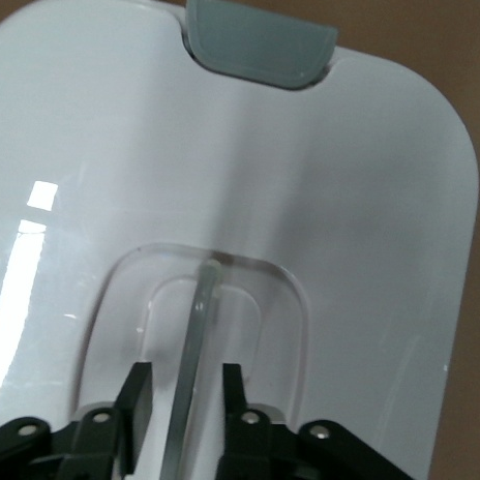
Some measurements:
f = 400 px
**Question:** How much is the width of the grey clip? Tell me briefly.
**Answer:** Close to 3.6 centimeters.

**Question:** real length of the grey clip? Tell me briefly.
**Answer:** It measures roughly 7.3 centimeters.

